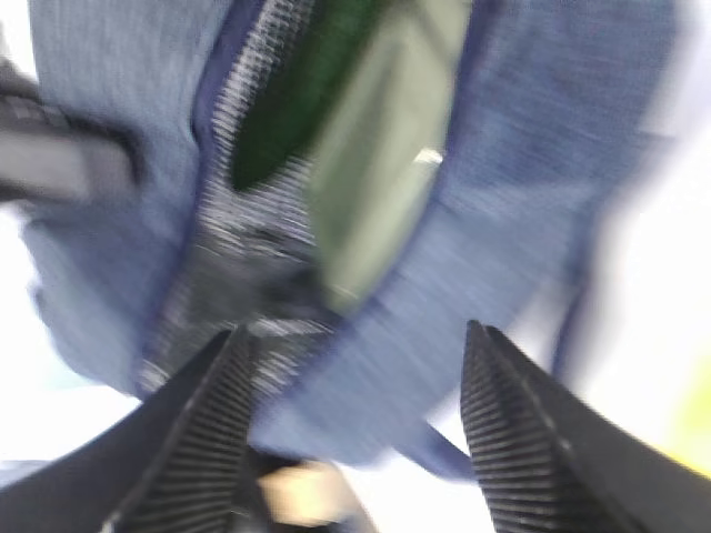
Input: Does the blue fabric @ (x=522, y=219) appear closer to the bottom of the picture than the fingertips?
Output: No.
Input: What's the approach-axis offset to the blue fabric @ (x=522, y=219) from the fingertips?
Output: Approximately 2.1 inches.
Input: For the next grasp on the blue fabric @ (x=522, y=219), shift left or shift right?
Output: Right.
